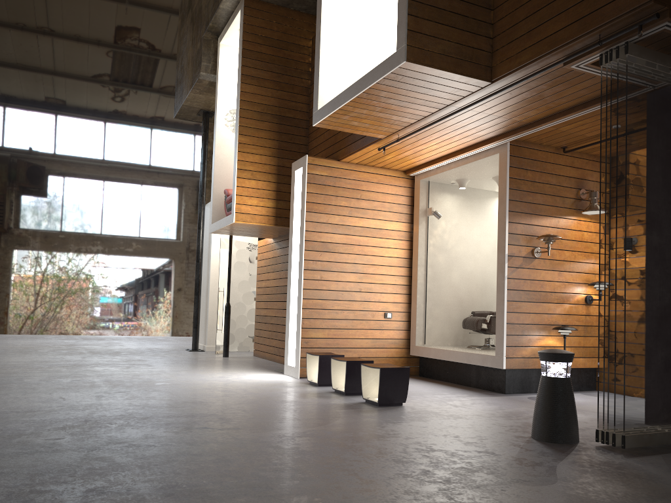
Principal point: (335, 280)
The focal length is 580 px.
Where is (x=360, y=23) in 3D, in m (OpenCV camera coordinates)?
(0.30, -3.05, 6.87)

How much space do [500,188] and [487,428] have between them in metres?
3.25

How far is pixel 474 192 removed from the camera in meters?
9.03

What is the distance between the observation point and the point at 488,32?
5316 millimetres

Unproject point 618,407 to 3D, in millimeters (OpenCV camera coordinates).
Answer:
(2058, 926, 4224)

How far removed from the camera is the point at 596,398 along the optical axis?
272 inches

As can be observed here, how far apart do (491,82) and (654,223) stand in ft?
6.35

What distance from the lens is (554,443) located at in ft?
14.2

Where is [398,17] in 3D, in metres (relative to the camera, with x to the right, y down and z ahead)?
(0.54, -2.29, 5.05)

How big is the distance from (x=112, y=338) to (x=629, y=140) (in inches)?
549

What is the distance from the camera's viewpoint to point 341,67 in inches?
265

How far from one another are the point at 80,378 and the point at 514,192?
18.8 ft

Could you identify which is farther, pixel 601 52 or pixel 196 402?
pixel 196 402

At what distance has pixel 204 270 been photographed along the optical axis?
12688 millimetres

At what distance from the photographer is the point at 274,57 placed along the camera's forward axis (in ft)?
30.0

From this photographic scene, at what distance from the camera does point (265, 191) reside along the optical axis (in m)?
9.00

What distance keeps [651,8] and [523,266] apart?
11.3 ft

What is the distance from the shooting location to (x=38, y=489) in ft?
9.44

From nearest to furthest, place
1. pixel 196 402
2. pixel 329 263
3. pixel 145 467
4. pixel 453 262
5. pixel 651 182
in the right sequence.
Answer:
pixel 145 467, pixel 651 182, pixel 196 402, pixel 329 263, pixel 453 262

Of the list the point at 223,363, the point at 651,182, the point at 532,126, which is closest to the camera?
the point at 651,182

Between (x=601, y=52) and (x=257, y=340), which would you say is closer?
(x=601, y=52)

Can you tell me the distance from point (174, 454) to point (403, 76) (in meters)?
3.71

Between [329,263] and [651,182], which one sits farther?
[329,263]
